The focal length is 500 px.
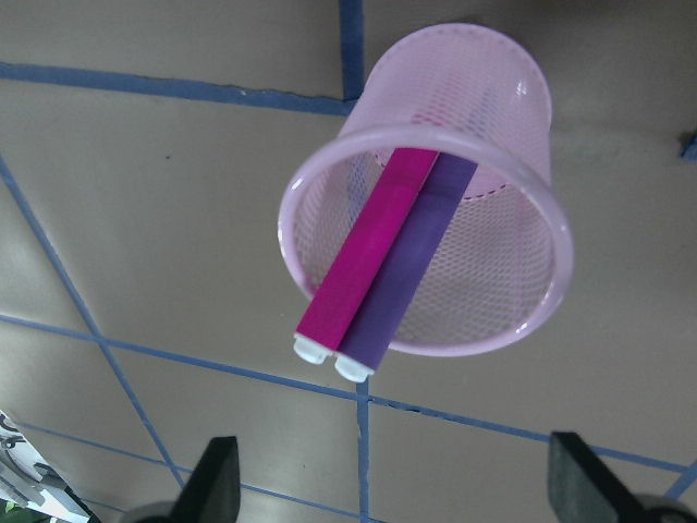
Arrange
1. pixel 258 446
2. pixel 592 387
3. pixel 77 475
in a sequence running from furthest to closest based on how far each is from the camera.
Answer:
pixel 77 475 → pixel 258 446 → pixel 592 387

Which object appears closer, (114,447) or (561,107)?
(561,107)

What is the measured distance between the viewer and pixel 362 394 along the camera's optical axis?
40.2 cm

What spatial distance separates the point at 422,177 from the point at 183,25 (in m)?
0.146

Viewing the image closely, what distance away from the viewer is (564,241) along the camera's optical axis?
0.479 feet

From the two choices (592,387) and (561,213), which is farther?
(592,387)

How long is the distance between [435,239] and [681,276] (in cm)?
15.8

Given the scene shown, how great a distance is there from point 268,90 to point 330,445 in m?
0.337

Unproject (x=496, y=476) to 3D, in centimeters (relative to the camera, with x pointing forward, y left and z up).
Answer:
(42.7, -12.1, -18.3)

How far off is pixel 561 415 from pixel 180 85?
321mm

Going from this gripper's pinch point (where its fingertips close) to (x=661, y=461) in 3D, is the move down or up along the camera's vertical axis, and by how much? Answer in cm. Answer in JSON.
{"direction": "down", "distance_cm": 8.3}

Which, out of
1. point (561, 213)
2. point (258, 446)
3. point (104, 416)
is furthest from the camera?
point (104, 416)

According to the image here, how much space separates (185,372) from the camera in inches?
17.90

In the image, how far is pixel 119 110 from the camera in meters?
0.283

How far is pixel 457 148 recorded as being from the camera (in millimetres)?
138

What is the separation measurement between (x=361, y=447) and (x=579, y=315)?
0.249m

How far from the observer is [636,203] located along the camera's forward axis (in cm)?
23.6

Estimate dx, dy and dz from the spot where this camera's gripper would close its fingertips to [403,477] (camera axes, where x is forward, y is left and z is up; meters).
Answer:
(0.312, -0.035, -0.145)

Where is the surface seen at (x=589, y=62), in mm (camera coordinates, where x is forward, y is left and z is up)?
(203, -95, 80)

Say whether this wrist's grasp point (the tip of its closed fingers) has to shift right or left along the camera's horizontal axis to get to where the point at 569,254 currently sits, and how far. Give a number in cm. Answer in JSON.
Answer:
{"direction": "right", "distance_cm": 5.2}

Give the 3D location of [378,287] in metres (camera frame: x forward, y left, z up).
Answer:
(0.174, -0.009, -0.009)

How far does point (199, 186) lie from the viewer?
0.304 metres

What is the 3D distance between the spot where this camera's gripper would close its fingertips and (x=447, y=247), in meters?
0.089

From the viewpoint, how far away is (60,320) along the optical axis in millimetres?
455

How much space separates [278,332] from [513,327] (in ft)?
0.780

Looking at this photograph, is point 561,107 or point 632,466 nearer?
point 561,107

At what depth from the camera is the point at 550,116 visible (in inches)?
8.16
